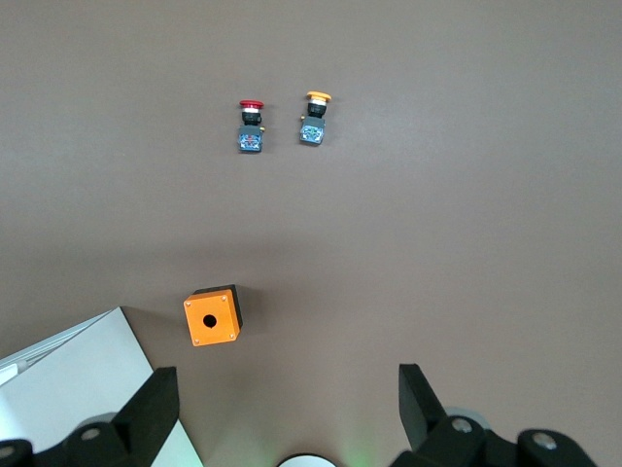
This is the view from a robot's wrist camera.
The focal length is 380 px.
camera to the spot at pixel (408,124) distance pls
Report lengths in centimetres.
around 61.4 centimetres
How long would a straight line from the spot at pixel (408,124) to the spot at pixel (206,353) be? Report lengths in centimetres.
around 53.4 centimetres
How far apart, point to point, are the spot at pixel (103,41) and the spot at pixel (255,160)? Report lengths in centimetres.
around 30.5 centimetres
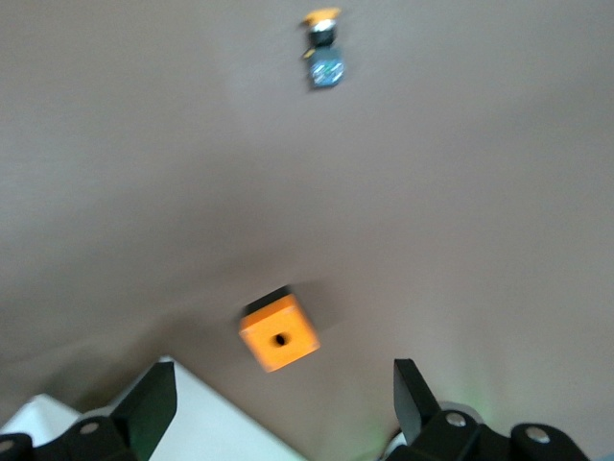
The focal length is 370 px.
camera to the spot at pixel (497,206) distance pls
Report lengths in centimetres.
around 53.7 centimetres
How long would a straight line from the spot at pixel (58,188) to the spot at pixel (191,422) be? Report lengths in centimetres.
around 34.6 centimetres
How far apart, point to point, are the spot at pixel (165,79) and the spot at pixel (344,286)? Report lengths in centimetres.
around 36.1 centimetres
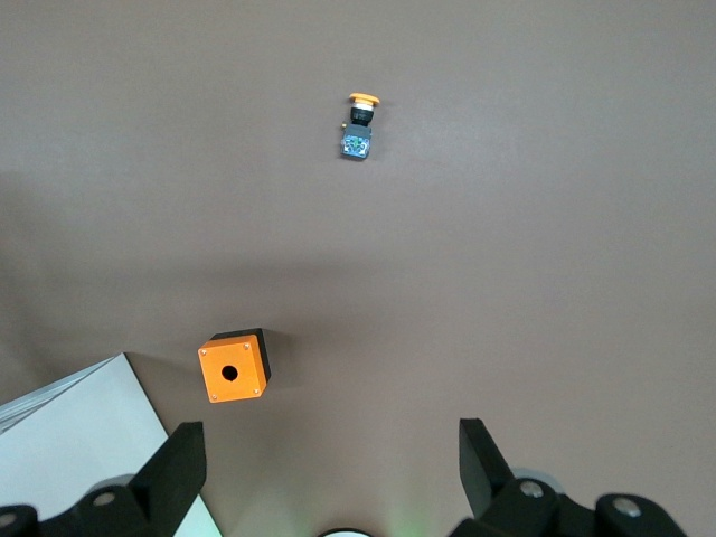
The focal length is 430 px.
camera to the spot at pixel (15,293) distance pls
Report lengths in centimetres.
around 62.6 centimetres
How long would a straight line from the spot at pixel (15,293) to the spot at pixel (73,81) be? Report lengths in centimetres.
around 31.6 centimetres
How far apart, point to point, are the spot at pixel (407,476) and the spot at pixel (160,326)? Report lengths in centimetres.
around 43.8 centimetres
